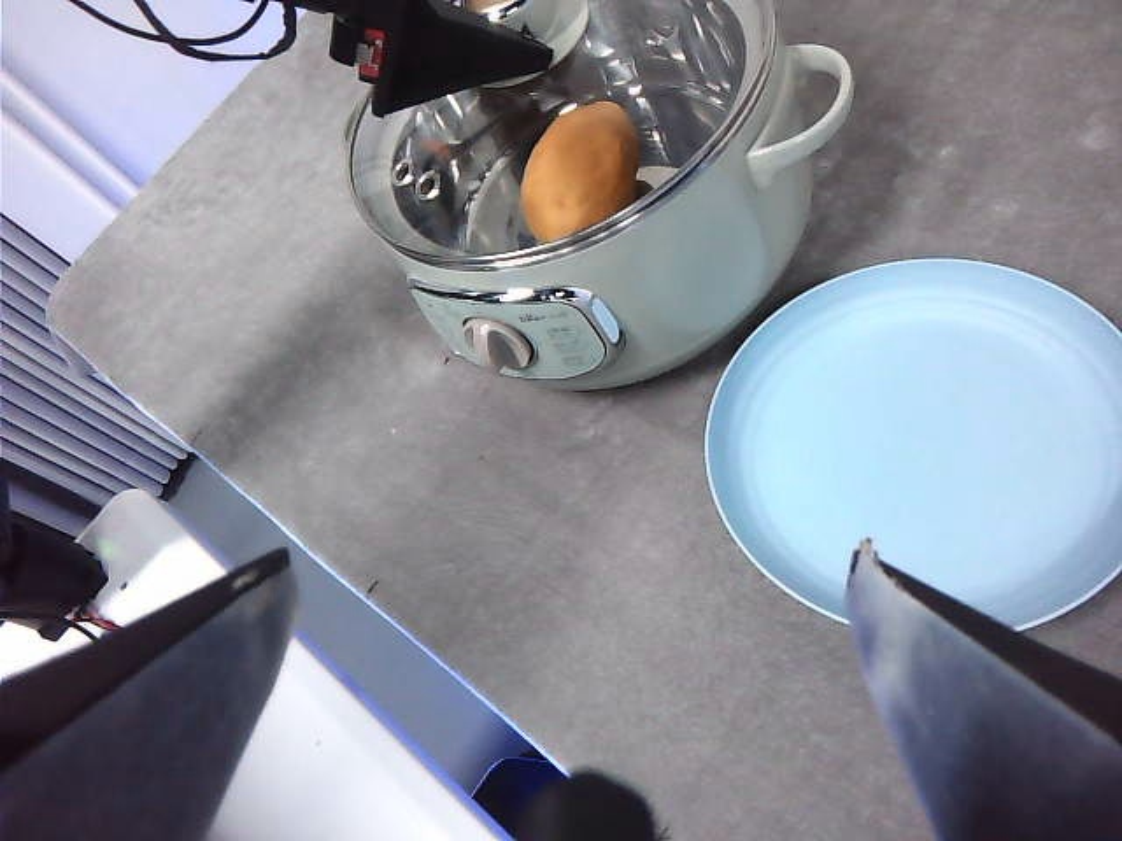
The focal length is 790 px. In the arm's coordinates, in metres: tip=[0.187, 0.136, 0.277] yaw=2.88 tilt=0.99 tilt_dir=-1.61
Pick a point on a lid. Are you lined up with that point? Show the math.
Lid: at (439, 167)
Spot straight below the gripper: (762, 800)
Offset right in the picture ~ -0.139 m
Offset up in the picture ~ 0.341 m
Picture right, in the arm's axes = (cos(yaw), sin(yaw)) = (cos(2.88), sin(2.88)) = (-0.966, 0.259)
Picture up, in the arm's axes = (-sin(yaw), cos(yaw)) = (-0.259, -0.966)
Move = offset right * picture right + offset up * picture up = -0.139 * (-0.966, 0.259) + 0.341 * (-0.259, -0.966) = (0.046, -0.365) m
Target = tip + move = (0.187, 0.136) + (0.046, -0.365) = (0.233, -0.229) m
Length of the move = sqrt(0.046**2 + (-0.365)**2) = 0.368 m
Lined up (within 0.02 m)? 0.368 >= 0.02, so no
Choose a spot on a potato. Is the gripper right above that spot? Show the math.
Potato: at (582, 165)
Spot straight below the gripper: (762, 800)
Offset right in the picture ~ -0.046 m
Offset up in the picture ~ 0.303 m
Picture right, in the arm's axes = (cos(yaw), sin(yaw)) = (cos(2.88), sin(2.88)) = (-0.966, 0.259)
Picture up, in the arm's axes = (-sin(yaw), cos(yaw)) = (-0.259, -0.966)
Move = offset right * picture right + offset up * picture up = -0.046 * (-0.966, 0.259) + 0.303 * (-0.259, -0.966) = (-0.034, -0.305) m
Target = tip + move = (0.187, 0.136) + (-0.034, -0.305) = (0.153, -0.169) m
Length of the move = sqrt((-0.034)**2 + (-0.305)**2) = 0.307 m
Lined up (within 0.02 m)? 0.307 >= 0.02, so no
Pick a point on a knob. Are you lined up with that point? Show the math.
Knob: at (500, 349)
Spot straight below the gripper: (762, 800)
Offset right in the picture ~ -0.098 m
Offset up in the picture ~ 0.205 m
Picture right, in the arm's axes = (cos(yaw), sin(yaw)) = (cos(2.88), sin(2.88)) = (-0.966, 0.259)
Picture up, in the arm's axes = (-sin(yaw), cos(yaw)) = (-0.259, -0.966)
Move = offset right * picture right + offset up * picture up = -0.098 * (-0.966, 0.259) + 0.205 * (-0.259, -0.966) = (0.042, -0.223) m
Target = tip + move = (0.187, 0.136) + (0.042, -0.223) = (0.229, -0.087) m
Length of the move = sqrt(0.042**2 + (-0.223)**2) = 0.227 m
Lined up (within 0.02 m)? 0.227 >= 0.02, so no
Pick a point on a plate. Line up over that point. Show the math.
Plate: at (924, 407)
Spot straight below the gripper: (762, 800)
Offset right in the picture ~ 0.106 m
Offset up in the picture ~ 0.174 m
Picture right, in the arm's axes = (cos(yaw), sin(yaw)) = (cos(2.88), sin(2.88)) = (-0.966, 0.259)
Picture up, in the arm's axes = (-sin(yaw), cos(yaw)) = (-0.259, -0.966)
Move = offset right * picture right + offset up * picture up = 0.106 * (-0.966, 0.259) + 0.174 * (-0.259, -0.966) = (-0.147, -0.141) m
Target = tip + move = (0.187, 0.136) + (-0.147, -0.141) = (0.040, -0.005) m
Length of the move = sqrt((-0.147)**2 + (-0.141)**2) = 0.204 m
Lined up already (within 0.02 m)? 0.204 >= 0.02, so no
